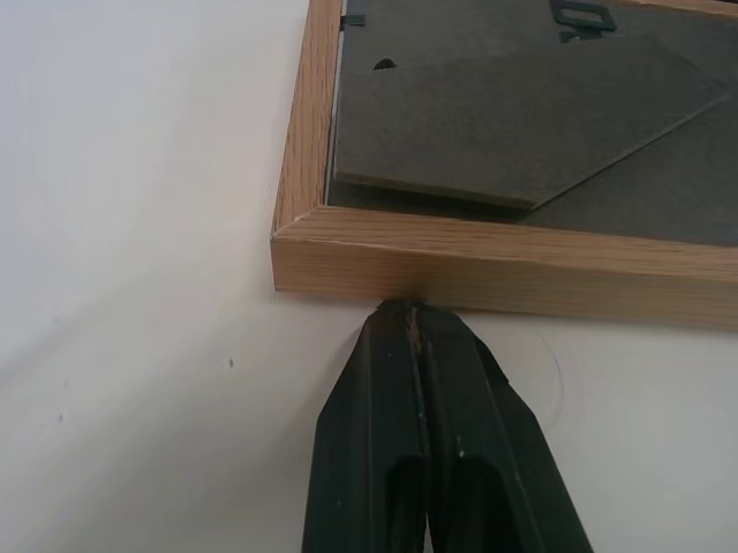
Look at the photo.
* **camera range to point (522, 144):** 3.9 inches
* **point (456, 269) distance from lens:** 3.5 inches
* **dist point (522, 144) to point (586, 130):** 0.8 inches
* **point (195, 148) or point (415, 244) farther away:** Point (195, 148)
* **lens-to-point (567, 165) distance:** 3.9 inches
